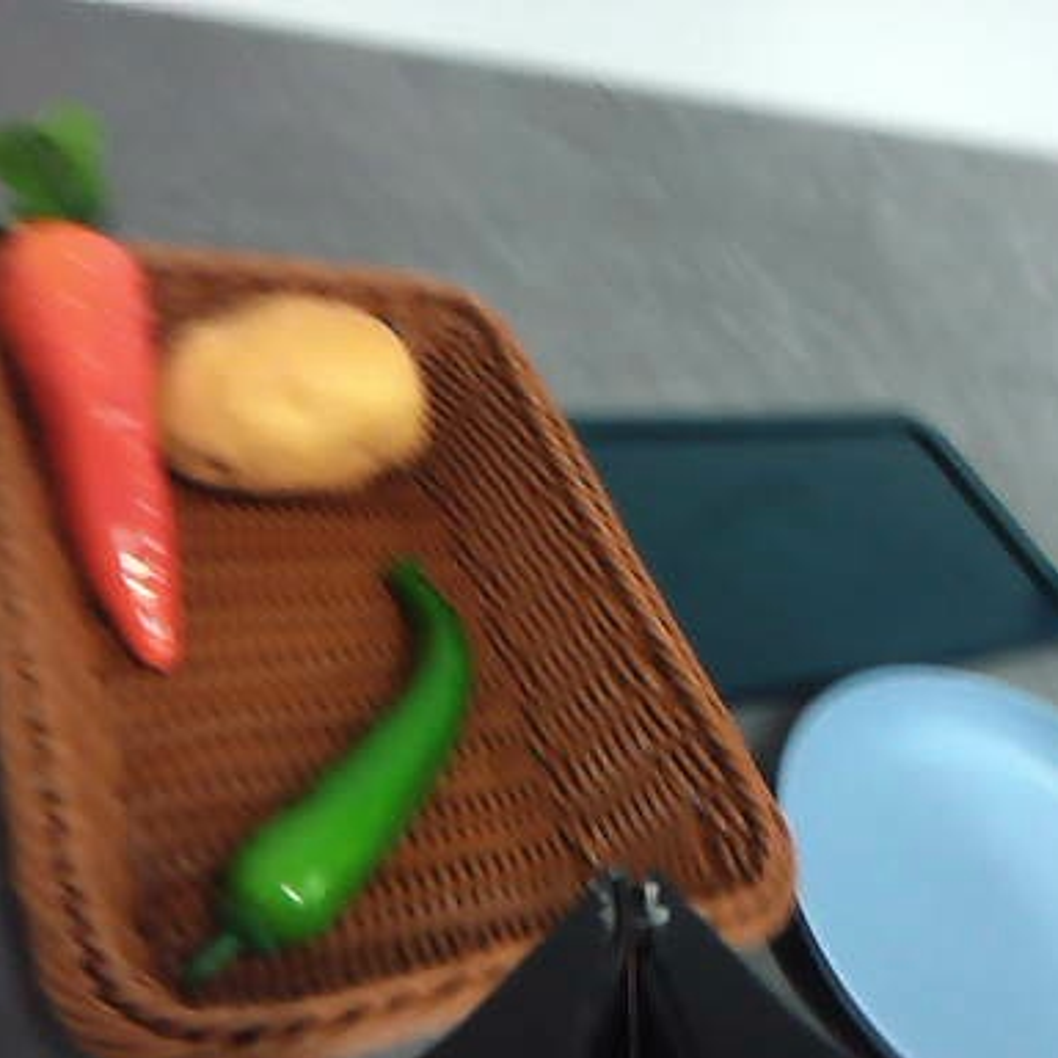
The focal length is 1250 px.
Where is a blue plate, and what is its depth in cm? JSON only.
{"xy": [1026, 921], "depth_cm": 45.6}
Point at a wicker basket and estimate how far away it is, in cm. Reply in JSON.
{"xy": [602, 756], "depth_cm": 39.4}
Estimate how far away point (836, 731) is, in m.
0.464
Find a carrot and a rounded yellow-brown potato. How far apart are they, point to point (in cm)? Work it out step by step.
Carrot: pixel (70, 290), depth ~ 36.9 cm
Rounded yellow-brown potato: pixel (290, 392), depth ~ 39.5 cm
Gap across the image ~ 6.2 cm
Depth gap = 39.5 - 36.9 = 2.6 cm
Total distance = sqrt(gap across the image**2 + depth gap**2) = sqrt(6.2**2 + 2.6**2) = 6.7 cm
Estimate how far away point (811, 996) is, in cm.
40.0
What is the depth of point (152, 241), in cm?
51.9
